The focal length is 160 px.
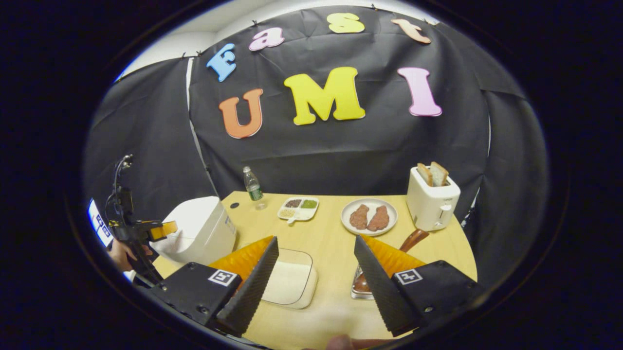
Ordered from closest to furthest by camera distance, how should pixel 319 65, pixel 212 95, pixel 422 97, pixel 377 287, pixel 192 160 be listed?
1. pixel 377 287
2. pixel 422 97
3. pixel 319 65
4. pixel 212 95
5. pixel 192 160

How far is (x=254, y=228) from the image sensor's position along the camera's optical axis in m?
0.563

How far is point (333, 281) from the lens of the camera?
0.306 m

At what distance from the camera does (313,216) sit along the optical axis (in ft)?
1.948

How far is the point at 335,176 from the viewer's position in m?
0.801

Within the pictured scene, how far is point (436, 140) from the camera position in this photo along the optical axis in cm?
56.0

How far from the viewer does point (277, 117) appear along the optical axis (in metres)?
0.753

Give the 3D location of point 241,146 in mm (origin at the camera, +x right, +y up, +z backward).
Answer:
(-429, 218, -867)

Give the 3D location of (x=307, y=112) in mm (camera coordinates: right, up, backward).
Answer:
(-23, 364, -706)

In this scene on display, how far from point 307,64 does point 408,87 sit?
0.509 meters

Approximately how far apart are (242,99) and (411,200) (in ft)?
3.321

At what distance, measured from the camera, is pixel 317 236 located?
48.3 centimetres

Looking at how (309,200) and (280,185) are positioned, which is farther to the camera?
(280,185)

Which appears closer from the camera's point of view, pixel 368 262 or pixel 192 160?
pixel 368 262

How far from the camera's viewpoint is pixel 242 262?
9.1cm

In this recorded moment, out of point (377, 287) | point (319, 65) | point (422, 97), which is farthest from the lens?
point (319, 65)

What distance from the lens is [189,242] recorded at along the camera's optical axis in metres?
0.246

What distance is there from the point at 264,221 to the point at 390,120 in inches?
29.43

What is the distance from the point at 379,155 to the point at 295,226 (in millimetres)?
524

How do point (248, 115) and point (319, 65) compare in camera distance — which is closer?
point (319, 65)

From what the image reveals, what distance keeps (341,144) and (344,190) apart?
0.274 m

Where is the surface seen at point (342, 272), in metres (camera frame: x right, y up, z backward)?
(0.078, -0.276, -0.328)

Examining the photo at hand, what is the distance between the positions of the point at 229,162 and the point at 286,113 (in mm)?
521
